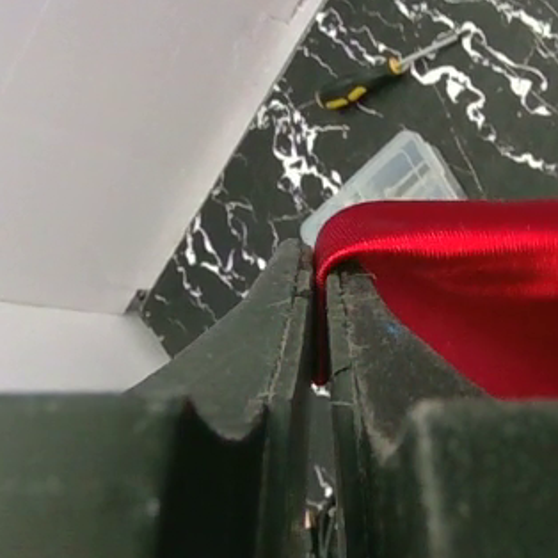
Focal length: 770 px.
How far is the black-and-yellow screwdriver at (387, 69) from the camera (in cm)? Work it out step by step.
Actual span ≈ 15.1 cm
Endpoints: (319, 103), (467, 30)
Span in pixels = sqrt((467 - 319)^2 + (103 - 30)^2) = 165 px
Distance from the camera = focal length * actual span / span in pixels = 770 * 15.1 / 165 = 70.5 cm
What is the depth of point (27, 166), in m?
0.72
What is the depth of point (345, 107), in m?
0.72
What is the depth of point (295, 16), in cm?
78.3
